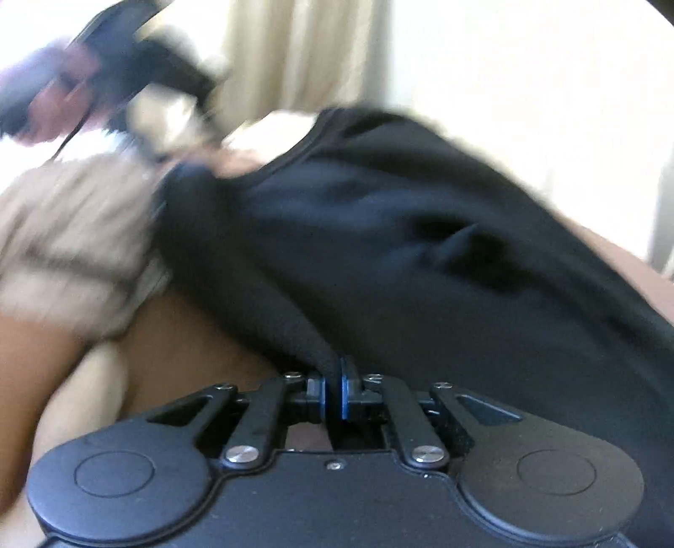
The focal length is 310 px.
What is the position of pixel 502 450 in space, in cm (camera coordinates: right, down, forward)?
(3.4, 3.3, 5.5)

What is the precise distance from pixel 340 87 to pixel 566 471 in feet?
4.11

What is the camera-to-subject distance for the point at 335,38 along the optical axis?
86.6 centimetres

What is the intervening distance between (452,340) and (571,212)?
2.453 feet

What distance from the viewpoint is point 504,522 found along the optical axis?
3.6cm

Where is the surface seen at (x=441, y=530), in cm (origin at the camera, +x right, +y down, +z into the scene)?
(1.6, 3.7, 3.7)

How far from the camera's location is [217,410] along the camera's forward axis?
0.245 ft

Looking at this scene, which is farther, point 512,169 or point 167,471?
point 512,169

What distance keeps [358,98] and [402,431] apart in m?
1.25

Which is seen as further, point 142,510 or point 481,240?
point 481,240

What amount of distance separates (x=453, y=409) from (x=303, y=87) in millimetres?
1109

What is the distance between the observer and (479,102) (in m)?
0.69

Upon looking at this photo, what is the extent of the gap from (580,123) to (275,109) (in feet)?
2.89

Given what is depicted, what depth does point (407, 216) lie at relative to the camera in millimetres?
253

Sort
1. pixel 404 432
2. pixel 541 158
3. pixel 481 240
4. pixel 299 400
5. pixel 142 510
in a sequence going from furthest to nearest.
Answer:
pixel 541 158 → pixel 481 240 → pixel 299 400 → pixel 404 432 → pixel 142 510

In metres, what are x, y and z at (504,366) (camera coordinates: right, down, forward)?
(0.106, 0.046, 0.181)

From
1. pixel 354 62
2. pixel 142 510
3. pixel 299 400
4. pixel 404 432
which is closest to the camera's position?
pixel 142 510

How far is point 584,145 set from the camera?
55.5 centimetres

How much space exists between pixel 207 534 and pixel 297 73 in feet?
3.54

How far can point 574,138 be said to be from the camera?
1.848ft

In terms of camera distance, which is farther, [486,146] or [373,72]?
[373,72]

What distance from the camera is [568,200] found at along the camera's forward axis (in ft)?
2.11

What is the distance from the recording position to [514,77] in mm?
580
